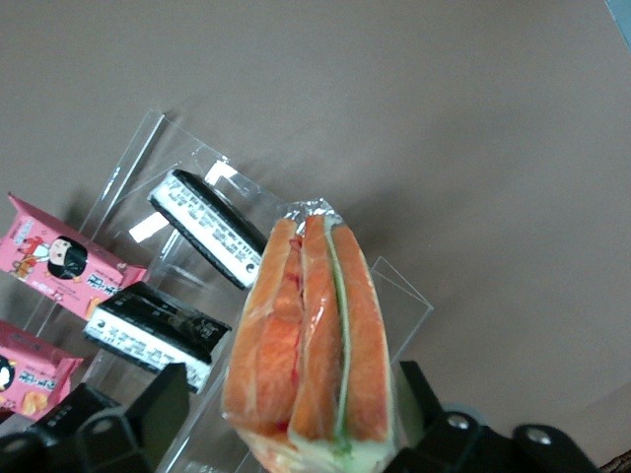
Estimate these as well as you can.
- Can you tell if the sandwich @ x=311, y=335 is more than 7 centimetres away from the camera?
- Yes.
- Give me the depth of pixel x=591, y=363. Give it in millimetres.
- Roughly 368 millimetres.
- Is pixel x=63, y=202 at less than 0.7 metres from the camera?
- Yes.
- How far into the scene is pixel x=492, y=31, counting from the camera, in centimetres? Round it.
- Roughly 33 centimetres.
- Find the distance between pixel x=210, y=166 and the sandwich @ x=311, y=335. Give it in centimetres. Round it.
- Roughly 26 centimetres.
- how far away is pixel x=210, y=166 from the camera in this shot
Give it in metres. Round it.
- Roughly 0.35 metres.
